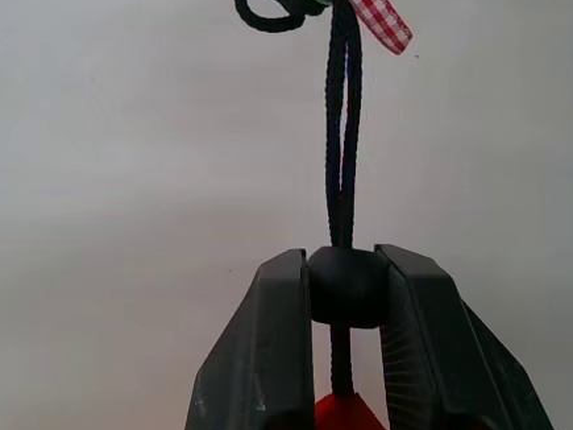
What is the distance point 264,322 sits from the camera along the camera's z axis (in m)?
0.071

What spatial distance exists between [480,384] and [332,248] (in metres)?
0.041

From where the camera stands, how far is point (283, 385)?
6.2 cm

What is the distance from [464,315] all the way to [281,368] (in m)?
0.028

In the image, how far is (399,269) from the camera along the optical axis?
0.086 metres

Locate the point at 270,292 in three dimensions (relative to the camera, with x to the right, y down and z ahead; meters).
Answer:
(-0.002, 0.011, 0.076)

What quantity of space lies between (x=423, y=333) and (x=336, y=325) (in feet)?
0.081

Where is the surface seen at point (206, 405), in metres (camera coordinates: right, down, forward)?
(-0.010, 0.024, 0.064)

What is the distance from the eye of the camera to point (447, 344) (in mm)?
68

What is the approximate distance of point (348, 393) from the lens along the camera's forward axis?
99mm

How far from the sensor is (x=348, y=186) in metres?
0.104

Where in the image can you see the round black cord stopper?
[344, 289]

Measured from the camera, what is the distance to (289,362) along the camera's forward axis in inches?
2.55

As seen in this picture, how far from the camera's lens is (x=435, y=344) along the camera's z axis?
68mm
